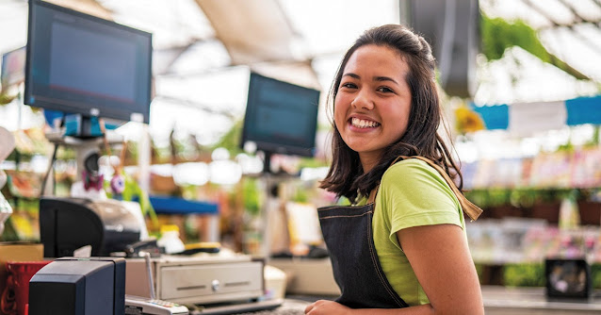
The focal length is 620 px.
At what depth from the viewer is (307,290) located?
2.50 meters

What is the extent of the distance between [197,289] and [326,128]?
8.35 metres

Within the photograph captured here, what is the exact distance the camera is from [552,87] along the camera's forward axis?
7574mm

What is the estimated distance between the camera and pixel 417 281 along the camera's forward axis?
3.93ft

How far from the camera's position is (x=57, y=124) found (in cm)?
205

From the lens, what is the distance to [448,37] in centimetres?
420

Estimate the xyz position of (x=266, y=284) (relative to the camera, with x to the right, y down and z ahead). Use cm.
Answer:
(-12, 44, 215)

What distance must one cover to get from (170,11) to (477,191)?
611 cm

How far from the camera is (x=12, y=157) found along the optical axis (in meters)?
2.77

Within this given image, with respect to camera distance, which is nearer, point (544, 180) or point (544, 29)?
point (544, 180)

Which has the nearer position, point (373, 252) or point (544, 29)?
point (373, 252)

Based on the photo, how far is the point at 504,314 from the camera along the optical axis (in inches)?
106

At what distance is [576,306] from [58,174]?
3090mm

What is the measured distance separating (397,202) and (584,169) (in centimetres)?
294

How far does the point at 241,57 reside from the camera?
17.6 ft

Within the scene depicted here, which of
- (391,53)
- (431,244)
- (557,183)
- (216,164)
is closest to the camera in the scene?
(431,244)

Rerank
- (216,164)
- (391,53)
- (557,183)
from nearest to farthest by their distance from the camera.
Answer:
(391,53) → (557,183) → (216,164)

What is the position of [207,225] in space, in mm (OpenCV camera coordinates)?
(-807, 594, 5406)

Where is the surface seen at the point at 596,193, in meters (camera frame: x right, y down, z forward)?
(1.81, 0.22, 3.79)

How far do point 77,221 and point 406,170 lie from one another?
0.96 m

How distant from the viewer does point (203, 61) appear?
9.89 m

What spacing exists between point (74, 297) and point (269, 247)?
6.19ft

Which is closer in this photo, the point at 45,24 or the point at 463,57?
the point at 45,24
